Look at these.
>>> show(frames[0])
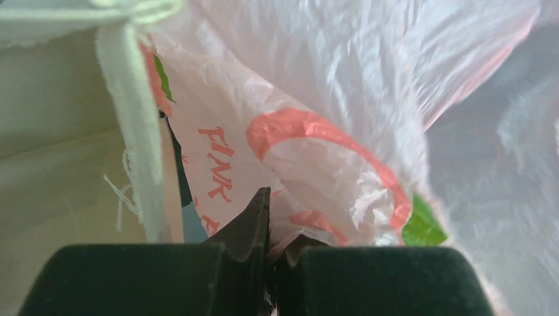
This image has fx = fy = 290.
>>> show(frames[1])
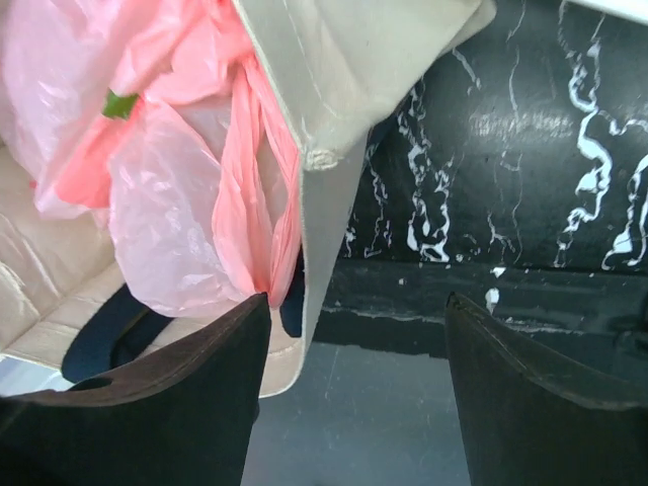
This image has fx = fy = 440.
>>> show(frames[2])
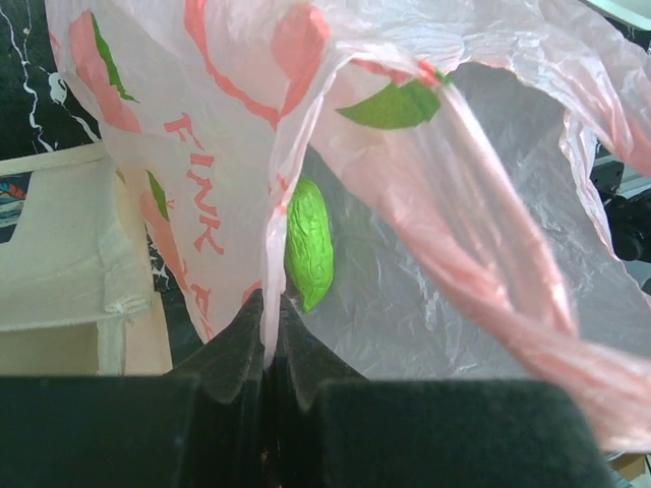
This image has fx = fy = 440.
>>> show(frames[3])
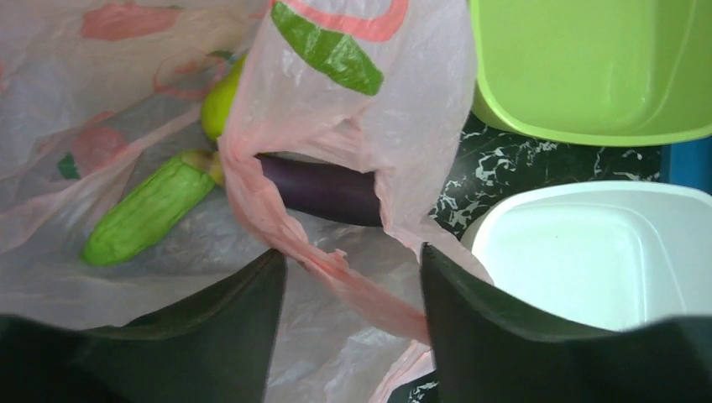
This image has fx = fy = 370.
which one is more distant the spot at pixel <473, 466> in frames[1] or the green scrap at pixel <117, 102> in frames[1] green scrap at pixel <117, 102> in frames[1]
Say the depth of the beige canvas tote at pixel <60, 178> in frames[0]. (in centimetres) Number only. 27.7
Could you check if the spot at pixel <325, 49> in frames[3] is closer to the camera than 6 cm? no
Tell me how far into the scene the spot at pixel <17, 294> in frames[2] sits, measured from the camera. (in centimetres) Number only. 14.3
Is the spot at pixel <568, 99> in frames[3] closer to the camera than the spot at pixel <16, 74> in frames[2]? no
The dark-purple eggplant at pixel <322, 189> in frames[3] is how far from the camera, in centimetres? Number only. 30.6
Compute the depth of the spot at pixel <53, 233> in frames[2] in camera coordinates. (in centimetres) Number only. 18.8
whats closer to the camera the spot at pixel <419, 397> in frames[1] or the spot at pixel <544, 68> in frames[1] spot at pixel <544, 68> in frames[1]
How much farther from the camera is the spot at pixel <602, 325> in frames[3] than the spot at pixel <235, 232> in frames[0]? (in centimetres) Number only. 31.8
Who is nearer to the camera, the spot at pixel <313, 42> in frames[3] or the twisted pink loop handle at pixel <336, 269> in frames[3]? spot at pixel <313, 42> in frames[3]
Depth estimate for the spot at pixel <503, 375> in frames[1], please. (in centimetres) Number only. 8.4
